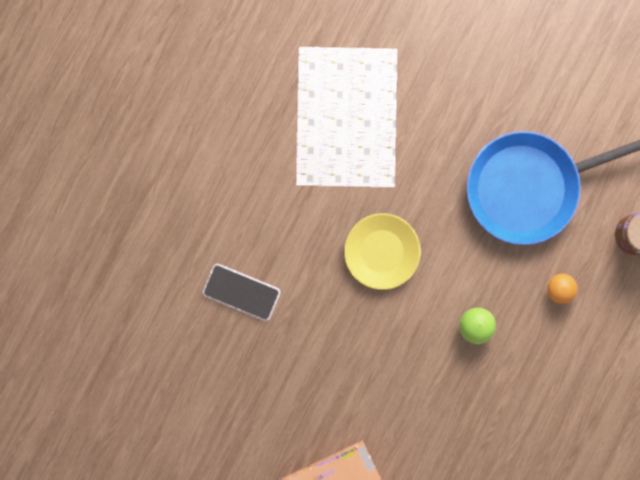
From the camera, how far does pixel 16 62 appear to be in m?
3.33

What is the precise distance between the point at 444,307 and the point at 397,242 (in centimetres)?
17.2

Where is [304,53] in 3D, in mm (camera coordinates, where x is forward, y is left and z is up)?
(3327, 33, 402)

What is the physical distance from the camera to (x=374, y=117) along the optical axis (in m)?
3.32

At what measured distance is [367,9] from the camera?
3.33 meters

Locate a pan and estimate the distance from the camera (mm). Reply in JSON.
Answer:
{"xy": [529, 185], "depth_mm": 3314}

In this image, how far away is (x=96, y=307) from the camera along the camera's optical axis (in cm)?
330.7

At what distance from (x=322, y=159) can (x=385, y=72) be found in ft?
0.76

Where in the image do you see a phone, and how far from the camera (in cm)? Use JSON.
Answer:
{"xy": [241, 292], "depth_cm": 330.0}

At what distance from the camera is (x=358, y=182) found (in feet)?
10.88

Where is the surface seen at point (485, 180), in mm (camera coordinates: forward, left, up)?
(3314, -356, 128)

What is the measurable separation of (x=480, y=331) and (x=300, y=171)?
0.52 metres

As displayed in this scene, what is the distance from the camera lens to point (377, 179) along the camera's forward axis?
3318 millimetres

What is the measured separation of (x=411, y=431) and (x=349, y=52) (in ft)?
2.71

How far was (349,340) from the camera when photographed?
3306mm

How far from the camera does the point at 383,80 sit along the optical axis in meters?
3.33
